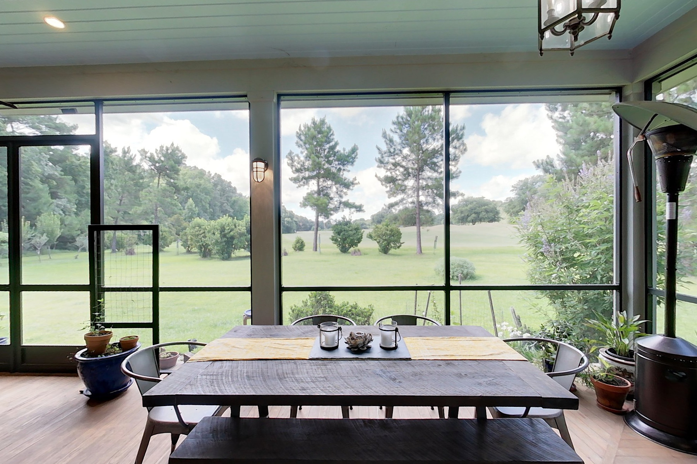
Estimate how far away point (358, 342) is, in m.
1.84
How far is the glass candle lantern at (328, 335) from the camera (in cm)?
188.6
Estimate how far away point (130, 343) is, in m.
2.88
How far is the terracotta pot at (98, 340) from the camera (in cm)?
277.3
